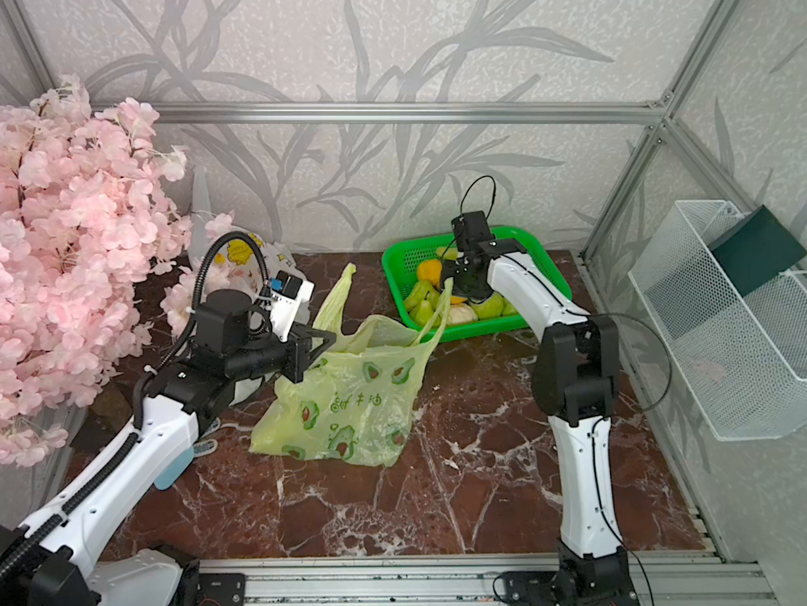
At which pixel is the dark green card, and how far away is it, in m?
(751, 252), 0.744 m
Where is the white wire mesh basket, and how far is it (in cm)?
(767, 370), 62.4 cm
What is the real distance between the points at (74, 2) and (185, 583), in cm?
93.4
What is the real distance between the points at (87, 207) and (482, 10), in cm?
73.0
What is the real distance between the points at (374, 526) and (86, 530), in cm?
52.3
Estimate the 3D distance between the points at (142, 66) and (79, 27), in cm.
11.3
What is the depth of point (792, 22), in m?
0.727
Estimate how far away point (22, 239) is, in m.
0.470
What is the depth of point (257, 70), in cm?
92.0
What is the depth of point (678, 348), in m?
0.817
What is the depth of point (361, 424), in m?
0.813
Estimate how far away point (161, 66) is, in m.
0.911
